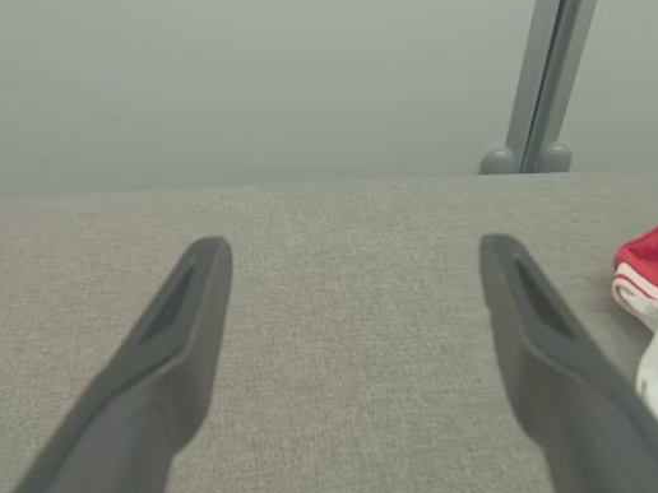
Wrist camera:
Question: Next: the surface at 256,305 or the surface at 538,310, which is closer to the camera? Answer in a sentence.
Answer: The closer one is the surface at 538,310.

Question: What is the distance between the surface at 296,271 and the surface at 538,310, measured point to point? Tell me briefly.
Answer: Approximately 21.8 centimeters.

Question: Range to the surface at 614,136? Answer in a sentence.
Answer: It's roughly 73.0 centimeters from the lens.

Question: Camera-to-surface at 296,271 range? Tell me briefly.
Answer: Somewhere near 30.1 centimeters.

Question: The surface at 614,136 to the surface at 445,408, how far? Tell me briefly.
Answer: Somewhere around 61.4 centimeters.

